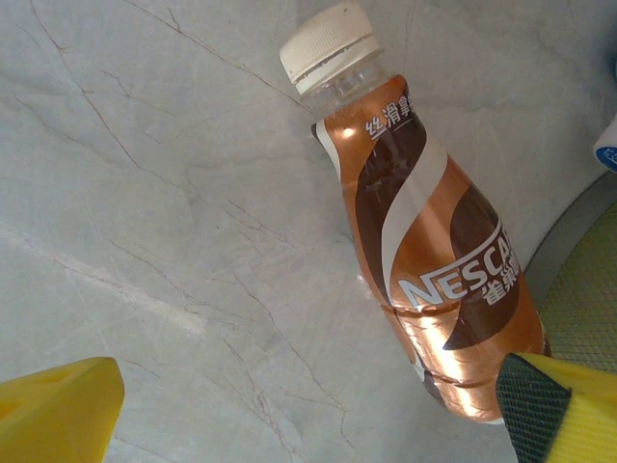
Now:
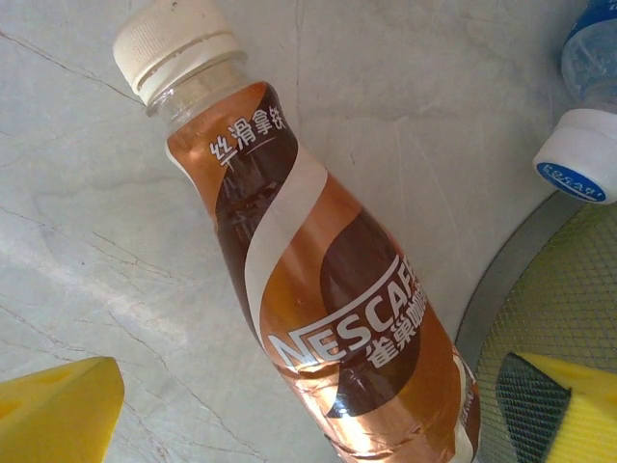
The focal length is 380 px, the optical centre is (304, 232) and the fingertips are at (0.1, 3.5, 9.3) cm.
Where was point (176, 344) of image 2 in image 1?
[284, 302]
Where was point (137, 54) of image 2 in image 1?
[313, 49]
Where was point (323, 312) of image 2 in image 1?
[451, 258]
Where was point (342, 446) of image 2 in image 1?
[445, 378]
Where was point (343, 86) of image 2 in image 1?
[438, 81]
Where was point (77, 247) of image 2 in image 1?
[215, 213]
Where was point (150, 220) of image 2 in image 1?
[275, 191]
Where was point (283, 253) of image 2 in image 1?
[421, 209]
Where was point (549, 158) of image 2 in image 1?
[610, 143]
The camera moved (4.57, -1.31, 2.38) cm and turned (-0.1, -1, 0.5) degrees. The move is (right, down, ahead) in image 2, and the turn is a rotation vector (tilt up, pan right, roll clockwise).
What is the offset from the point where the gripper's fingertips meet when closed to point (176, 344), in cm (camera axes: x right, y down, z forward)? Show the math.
In image 1: (284, 302)
Lens distortion: small
Without the rotation = (284, 302) rotated by (0.1, 1, -0.5) degrees = (291, 301)
Disparity in x = 291 - 176 = 115 px
Pixels from centre = 291 - 304 = -13 px
Depth = (focal length * move right - pixels from centre * move ahead) / disparity = (380 * 4.57 - (-13) * 2.38) / 115 = (1736.6 - (-30.94)) / 115 = 1767.54 / 115 = 15.4 cm
Right of the camera = (x - centre x) * depth / focal length = (176 - 304) * 15.4 / 380 = -5.2 cm
Down from the camera = (y - centre y) * depth / focal length = (344 - 232) * 15.4 / 380 = 4.5 cm
Offset = (right, down, depth) - fingertips = (-5.2, 4.5, 15.4) - (0.1, 3.5, 9.3) = (-5.3, 1.0, 6.1) cm
Between the fingers? no
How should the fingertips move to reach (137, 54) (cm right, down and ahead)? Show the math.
In image 1: (313, 49)
Lens distortion: small
Without the rotation = (313, 49) rotated by (0.1, 1, -0.5) degrees = (318, 48)
Disparity in x = 318 - 137 = 181 px
Pixels from centre = 318 - 304 = 14 px
Depth = (focal length * move right - pixels from centre * move ahead) / disparity = (380 * 4.57 - 14 * 2.38) / 181 = (1736.6 - 33.32) / 181 = 1703.28 / 181 = 9.4 cm
Right of the camera = (x - centre x) * depth / focal length = (137 - 304) * 9.4 / 380 = -4.1 cm
Down from the camera = (y - centre y) * depth / focal length = (54 - 232) * 9.4 / 380 = -4.4 cm
Offset = (right, down, depth) - fingertips = (-4.1, -4.4, 9.4) - (0.1, 3.5, 9.3) = (-4.2, -7.9, 0.1) cm
Between the fingers? no
